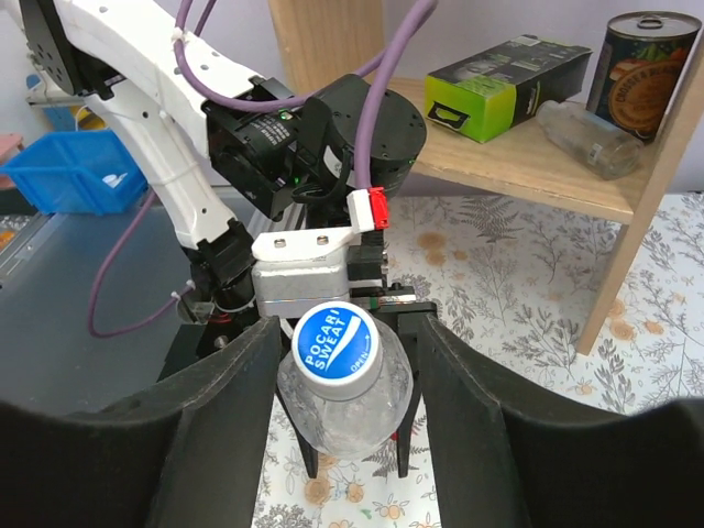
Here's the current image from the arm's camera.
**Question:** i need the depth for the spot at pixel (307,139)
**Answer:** 26.1 cm

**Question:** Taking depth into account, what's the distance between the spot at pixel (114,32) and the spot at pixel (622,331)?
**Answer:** 61.8 cm

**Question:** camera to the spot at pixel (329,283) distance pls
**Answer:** 18.2 cm

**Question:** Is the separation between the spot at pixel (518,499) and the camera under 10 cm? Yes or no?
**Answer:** Yes

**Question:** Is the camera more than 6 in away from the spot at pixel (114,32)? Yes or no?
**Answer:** Yes

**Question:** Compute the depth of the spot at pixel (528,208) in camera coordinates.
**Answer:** 72.4 cm

